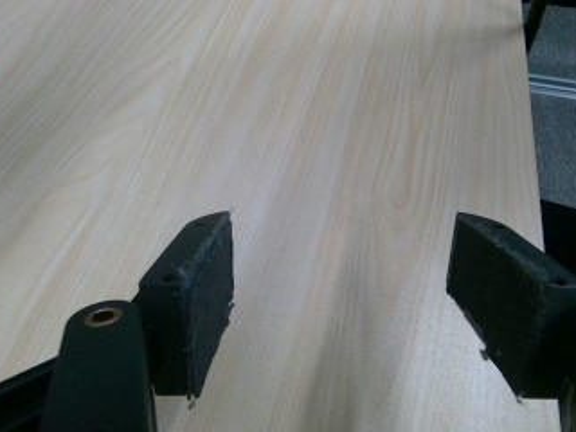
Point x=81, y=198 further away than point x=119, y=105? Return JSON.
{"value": false}

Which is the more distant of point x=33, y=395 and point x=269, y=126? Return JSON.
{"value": "point x=269, y=126"}

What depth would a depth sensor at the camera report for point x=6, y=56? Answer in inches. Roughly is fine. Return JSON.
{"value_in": 12}

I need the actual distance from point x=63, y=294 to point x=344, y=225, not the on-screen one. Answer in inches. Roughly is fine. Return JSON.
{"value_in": 5}

